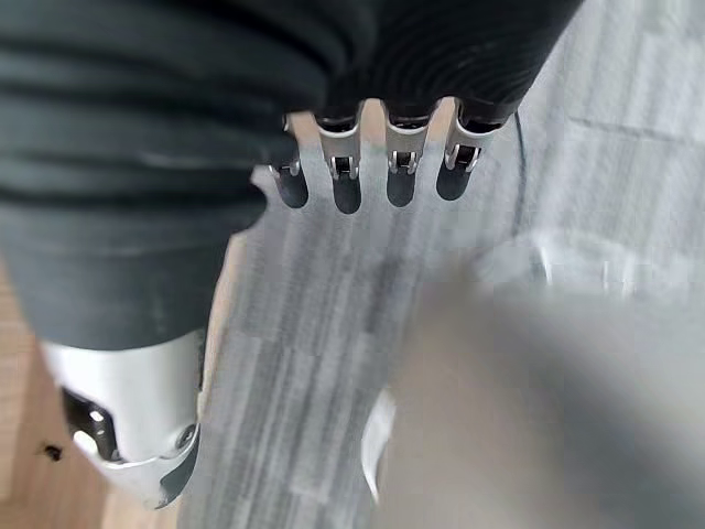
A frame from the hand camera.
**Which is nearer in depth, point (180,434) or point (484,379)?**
point (180,434)

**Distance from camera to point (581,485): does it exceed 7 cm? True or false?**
true

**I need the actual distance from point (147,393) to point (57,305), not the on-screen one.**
approx. 2.6 cm

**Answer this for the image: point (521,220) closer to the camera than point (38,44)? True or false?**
false

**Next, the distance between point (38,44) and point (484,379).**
approx. 20.6 cm

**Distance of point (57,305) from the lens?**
approx. 6.3 cm

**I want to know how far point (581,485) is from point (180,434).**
approx. 16.5 cm

